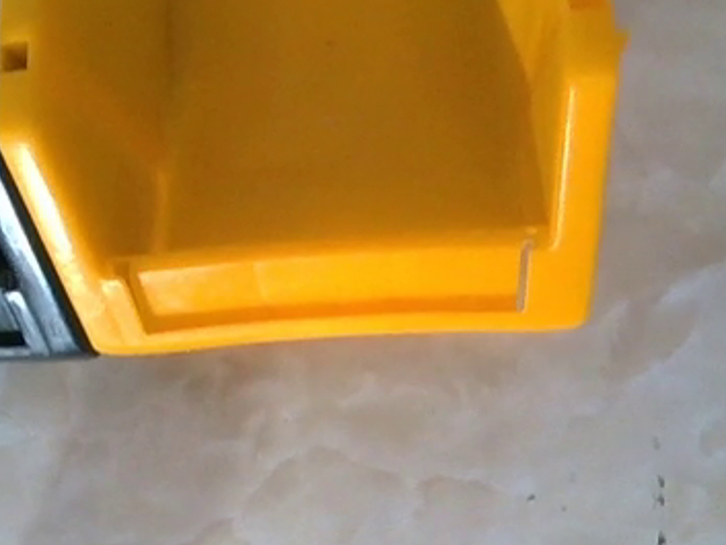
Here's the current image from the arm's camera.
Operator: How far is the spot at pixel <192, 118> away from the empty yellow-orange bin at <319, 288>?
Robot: Roughly 8.0 cm.
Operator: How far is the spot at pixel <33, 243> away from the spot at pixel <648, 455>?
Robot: Roughly 15.9 cm.
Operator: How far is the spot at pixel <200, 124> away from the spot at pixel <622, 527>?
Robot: Roughly 15.9 cm.
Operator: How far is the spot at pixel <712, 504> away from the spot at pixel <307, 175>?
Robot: Roughly 13.6 cm.
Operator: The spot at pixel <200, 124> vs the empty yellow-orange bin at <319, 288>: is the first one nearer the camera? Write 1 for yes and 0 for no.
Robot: 0
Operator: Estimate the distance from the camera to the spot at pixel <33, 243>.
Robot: Roughly 17.7 cm.
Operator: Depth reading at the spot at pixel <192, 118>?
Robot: Roughly 23.6 cm.
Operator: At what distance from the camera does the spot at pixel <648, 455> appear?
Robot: Roughly 21.0 cm.
